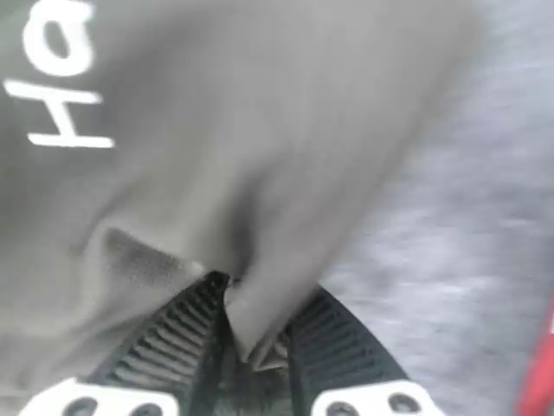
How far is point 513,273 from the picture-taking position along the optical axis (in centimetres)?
15.3

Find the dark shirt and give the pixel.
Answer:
(259, 131)

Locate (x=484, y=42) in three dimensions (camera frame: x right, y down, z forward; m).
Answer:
(0.060, -0.050, 0.118)

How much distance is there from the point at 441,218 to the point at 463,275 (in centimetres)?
2.7

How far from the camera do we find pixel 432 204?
0.461 ft

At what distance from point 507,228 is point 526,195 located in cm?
1.4

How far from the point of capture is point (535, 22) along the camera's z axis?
11.5cm

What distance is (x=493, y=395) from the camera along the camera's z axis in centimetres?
17.9

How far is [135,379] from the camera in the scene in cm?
8.0

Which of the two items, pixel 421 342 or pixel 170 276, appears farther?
pixel 421 342

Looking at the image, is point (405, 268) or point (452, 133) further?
point (405, 268)

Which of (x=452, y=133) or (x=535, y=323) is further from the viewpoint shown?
(x=535, y=323)

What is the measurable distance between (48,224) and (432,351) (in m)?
0.157

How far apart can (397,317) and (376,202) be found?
0.180 feet

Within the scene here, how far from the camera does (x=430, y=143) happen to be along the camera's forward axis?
0.129 metres

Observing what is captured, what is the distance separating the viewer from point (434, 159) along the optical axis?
0.435 feet

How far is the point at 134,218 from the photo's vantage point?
0.132 m

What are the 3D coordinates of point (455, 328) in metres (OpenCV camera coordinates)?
(0.071, 0.050, 0.163)
